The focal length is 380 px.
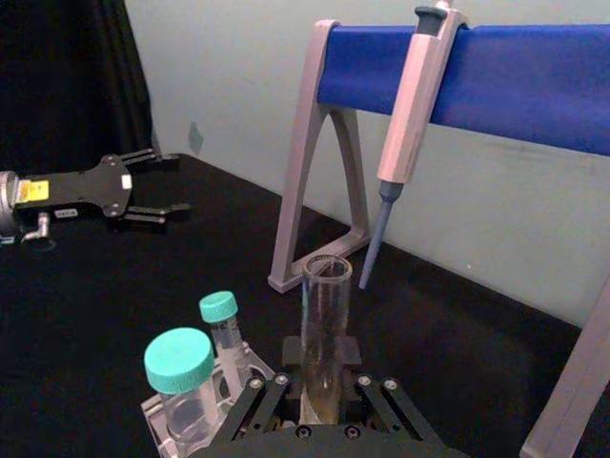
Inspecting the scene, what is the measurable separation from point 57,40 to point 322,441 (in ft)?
3.214

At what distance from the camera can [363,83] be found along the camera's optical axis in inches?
12.59

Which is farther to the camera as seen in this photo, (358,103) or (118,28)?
(118,28)

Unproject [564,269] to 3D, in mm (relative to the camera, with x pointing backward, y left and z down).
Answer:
(-367, -259, 40)

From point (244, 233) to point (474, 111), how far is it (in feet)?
1.208

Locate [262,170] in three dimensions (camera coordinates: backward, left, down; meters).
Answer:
(-0.689, 0.073, -0.108)

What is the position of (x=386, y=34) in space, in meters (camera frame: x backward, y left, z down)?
(-0.299, -0.067, -0.156)

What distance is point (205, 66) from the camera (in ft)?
2.284

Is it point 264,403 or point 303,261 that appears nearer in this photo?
point 264,403

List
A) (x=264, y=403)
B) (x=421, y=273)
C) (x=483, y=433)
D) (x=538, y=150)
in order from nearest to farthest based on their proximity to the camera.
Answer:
(x=264, y=403) < (x=483, y=433) < (x=538, y=150) < (x=421, y=273)

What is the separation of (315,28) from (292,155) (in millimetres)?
119

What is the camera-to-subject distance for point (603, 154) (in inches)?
8.28

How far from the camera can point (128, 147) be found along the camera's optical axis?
0.933 metres

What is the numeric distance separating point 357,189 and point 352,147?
0.202 feet

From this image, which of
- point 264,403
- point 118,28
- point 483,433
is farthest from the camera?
point 118,28

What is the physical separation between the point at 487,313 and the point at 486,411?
0.121 m

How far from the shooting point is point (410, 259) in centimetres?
48.0

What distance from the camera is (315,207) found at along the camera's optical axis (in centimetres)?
61.0

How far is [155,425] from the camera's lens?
0.221 meters

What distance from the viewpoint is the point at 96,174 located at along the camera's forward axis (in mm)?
370

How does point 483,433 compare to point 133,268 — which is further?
point 133,268

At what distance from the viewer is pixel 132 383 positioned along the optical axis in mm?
317

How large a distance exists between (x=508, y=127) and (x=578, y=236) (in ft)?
0.585
